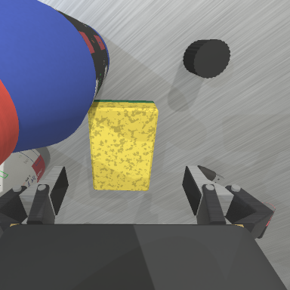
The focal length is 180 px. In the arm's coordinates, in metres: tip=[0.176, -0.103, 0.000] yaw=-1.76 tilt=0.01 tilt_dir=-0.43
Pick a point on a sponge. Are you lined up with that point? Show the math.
Sponge: pixel (122, 143)
Going straight down, the gripper lands at: (124, 155)
Gap right in the picture: about -0.002 m
Gap up in the picture: about 0.012 m
Picture right, in the arm's axes = (cos(yaw), sin(yaw)) = (cos(-1.76), sin(-1.76)) = (-0.188, -0.982)
Picture up, in the arm's axes = (-sin(yaw), cos(yaw)) = (0.982, -0.188)
Move = gap right * picture right + gap up * picture up = -0.002 * (-0.188, -0.982) + 0.012 * (0.982, -0.188) = (0.012, 0.000) m
New position = tip + move = (0.176, -0.103) + (0.012, 0.000) = (0.188, -0.103) m
Distance to move = sqrt(0.012^2 + 0.000^2) = 0.012 m
Lined up (within 0.02 m)? 0.012 < 0.02, so yes
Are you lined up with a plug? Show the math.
Plug: pixel (211, 174)
Going straight down, the gripper lands at: (124, 155)
Gap right in the picture: about 0.091 m
Gap up in the picture: about -0.034 m
Picture right, in the arm's axes = (cos(yaw), sin(yaw)) = (cos(-1.76), sin(-1.76)) = (-0.188, -0.982)
Picture up, in the arm's axes = (-sin(yaw), cos(yaw)) = (0.982, -0.188)
Move = gap right * picture right + gap up * picture up = 0.091 * (-0.188, -0.982) + (-0.034) * (0.982, -0.188) = (-0.050, -0.083) m
New position = tip + move = (0.176, -0.103) + (-0.050, -0.083) = (0.126, -0.186) m
Distance to move = sqrt((-0.050)^2 + (-0.083)^2) = 0.097 m
Lined up (within 0.02 m)? 0.097 >= 0.02, so no
